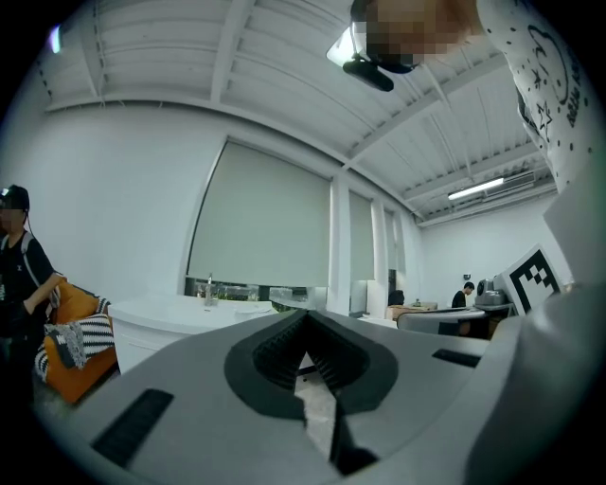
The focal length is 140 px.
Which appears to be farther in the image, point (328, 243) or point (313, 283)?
point (328, 243)

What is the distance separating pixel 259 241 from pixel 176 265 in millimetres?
766

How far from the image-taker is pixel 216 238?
1187mm

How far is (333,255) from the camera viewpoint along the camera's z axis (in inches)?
69.19

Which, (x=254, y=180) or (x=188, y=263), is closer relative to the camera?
(x=188, y=263)

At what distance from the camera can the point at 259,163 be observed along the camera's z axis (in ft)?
5.020

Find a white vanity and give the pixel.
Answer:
[185,321]

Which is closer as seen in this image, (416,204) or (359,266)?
(359,266)

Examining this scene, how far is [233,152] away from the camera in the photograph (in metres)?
1.381

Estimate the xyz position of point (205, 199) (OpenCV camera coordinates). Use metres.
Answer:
(-0.931, -0.382, 1.181)

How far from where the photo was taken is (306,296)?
2.029 meters

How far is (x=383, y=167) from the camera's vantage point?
2.105m

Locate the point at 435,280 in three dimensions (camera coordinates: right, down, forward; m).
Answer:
(3.370, 1.067, 2.833)

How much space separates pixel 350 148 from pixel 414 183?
163.3 cm

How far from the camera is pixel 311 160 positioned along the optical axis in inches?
69.73

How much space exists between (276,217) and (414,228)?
356.0 cm

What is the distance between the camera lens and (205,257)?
1115 millimetres

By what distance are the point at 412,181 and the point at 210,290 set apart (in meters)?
3.502
